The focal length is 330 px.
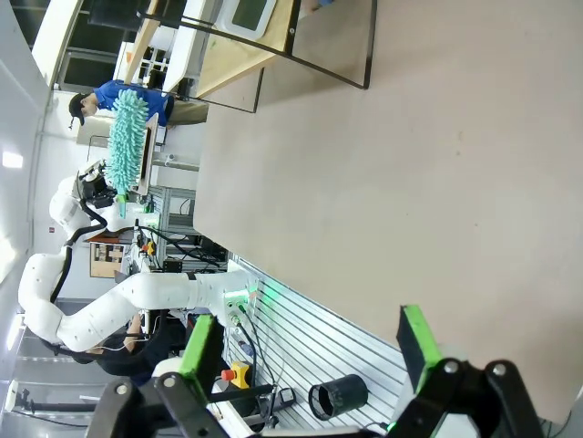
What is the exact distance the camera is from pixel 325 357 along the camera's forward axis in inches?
29.48

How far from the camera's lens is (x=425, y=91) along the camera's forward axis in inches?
15.69

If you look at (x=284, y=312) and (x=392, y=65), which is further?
(x=284, y=312)

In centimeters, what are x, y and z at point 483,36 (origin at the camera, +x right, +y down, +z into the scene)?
(24.4, -23.9, 31.6)

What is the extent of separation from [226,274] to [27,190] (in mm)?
5208

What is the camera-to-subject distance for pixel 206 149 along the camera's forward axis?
1122 mm

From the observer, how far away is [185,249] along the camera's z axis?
8.446ft

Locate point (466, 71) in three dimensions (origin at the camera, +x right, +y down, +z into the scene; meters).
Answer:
(0.223, -0.195, 0.342)

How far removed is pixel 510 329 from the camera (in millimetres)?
287

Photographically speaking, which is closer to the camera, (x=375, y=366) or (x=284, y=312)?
(x=375, y=366)

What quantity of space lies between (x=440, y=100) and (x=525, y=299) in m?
0.27

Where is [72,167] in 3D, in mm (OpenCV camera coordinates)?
(-3727, -984, 4641)

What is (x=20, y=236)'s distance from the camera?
159.82 inches

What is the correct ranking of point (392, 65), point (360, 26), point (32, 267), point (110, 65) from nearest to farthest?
1. point (392, 65)
2. point (360, 26)
3. point (32, 267)
4. point (110, 65)

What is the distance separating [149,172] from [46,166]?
387.9cm

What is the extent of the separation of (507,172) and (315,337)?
61.6cm

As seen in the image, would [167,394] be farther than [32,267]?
No

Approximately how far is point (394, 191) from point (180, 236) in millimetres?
2468

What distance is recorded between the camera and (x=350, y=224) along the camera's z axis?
0.51 meters

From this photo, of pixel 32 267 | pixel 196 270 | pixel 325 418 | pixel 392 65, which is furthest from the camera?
pixel 196 270

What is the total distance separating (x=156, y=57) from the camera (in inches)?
151.01

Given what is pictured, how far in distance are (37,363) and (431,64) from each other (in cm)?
495.1

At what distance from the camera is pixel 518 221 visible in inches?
11.47
